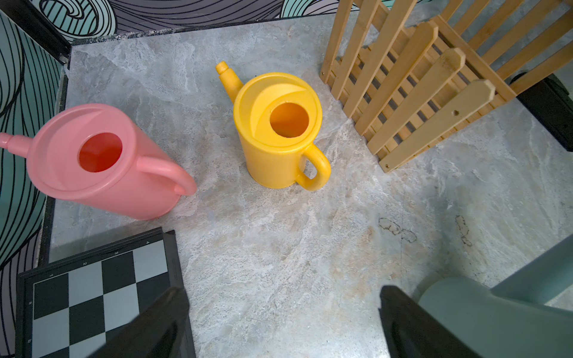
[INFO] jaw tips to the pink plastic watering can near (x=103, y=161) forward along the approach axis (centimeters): 13.7
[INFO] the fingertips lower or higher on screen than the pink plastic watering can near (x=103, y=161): lower
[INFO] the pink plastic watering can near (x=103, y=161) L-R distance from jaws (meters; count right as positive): -0.191
